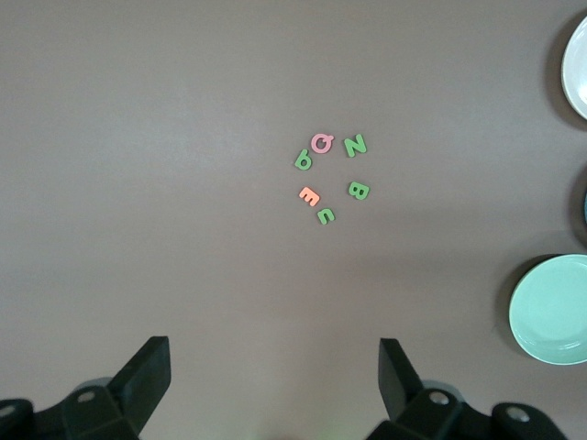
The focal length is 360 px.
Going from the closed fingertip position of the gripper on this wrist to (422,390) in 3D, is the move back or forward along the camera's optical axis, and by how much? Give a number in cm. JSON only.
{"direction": "back", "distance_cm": 5.1}

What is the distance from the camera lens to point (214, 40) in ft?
1.912

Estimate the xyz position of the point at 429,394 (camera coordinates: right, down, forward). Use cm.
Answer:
(4.1, 5.2, 10.7)

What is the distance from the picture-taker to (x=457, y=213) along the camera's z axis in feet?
1.998

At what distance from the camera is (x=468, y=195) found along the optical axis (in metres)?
0.604

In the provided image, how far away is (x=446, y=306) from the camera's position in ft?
2.083

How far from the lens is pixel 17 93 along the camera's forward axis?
0.609m

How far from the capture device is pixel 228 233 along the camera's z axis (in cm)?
63.1

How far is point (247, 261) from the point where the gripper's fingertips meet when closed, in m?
0.480

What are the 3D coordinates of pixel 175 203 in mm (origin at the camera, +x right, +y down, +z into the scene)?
(-213, -37, 627)

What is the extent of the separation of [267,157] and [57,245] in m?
0.421

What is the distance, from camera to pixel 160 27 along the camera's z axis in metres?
0.583

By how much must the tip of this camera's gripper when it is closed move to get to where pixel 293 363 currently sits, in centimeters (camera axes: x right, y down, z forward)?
(0.6, 19.9, 50.0)

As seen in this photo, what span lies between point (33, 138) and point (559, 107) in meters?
0.895

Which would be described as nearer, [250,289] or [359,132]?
[359,132]

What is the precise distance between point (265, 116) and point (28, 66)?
1.357 feet

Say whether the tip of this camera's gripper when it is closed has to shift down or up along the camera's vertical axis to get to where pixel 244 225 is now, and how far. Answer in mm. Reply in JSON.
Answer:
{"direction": "up", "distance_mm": 59}

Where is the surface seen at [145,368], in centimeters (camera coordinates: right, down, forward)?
(-5.4, 5.2, 12.6)

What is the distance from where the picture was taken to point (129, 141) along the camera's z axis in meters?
0.614

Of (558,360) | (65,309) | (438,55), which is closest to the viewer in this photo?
(438,55)

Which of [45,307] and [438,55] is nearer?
[438,55]

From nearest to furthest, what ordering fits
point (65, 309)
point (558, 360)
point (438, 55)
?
point (438, 55) < point (558, 360) < point (65, 309)

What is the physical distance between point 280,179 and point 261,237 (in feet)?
0.355

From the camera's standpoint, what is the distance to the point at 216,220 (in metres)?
0.628

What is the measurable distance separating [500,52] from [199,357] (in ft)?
2.439

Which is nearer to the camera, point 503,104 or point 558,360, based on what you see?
point 503,104

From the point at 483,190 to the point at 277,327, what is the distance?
17.16 inches
